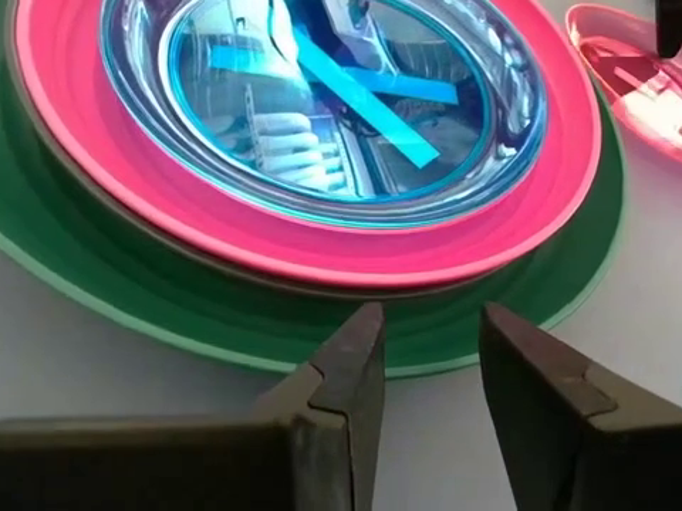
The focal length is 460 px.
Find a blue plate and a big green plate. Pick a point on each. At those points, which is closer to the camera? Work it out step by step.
Blue plate: pixel (353, 108), depth: about 15.5 cm
Big green plate: pixel (252, 325), depth: about 11.7 cm
Depths: 11.7 < 15.5
Closer to the camera: big green plate
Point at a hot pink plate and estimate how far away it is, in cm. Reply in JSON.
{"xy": [441, 254], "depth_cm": 12.9}
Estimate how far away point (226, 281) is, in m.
0.12
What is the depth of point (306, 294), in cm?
11.6
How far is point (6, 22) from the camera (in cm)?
13.3
